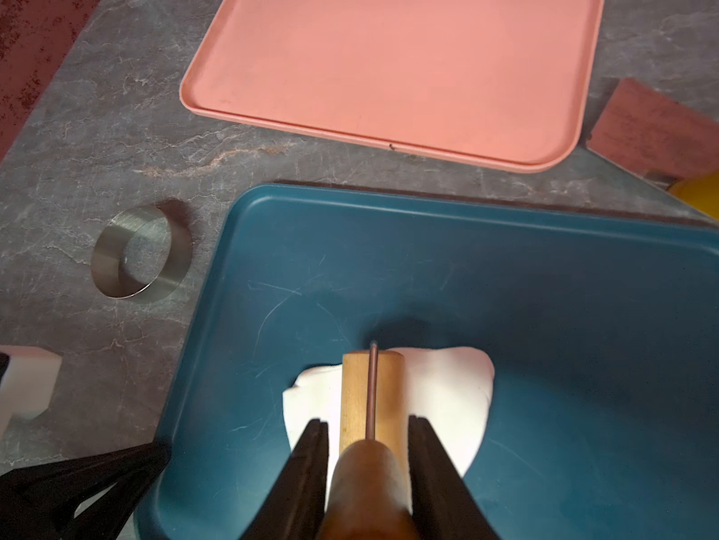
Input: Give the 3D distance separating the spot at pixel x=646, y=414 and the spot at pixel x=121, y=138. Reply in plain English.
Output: distance from the spot at pixel x=646, y=414 to the spot at pixel x=121, y=138 is roughly 516mm
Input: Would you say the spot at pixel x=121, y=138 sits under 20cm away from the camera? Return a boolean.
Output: False
